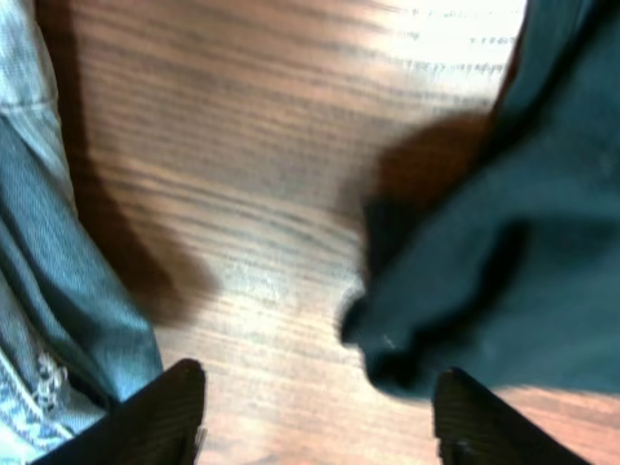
How far do I shift left or right to line up with the jeans at [32, 349]?
Answer:
9.4 cm to the left
Would moving the gripper 2 cm in its pointing direction leave it still before the jeans at [32, 349]?
Answer:
yes
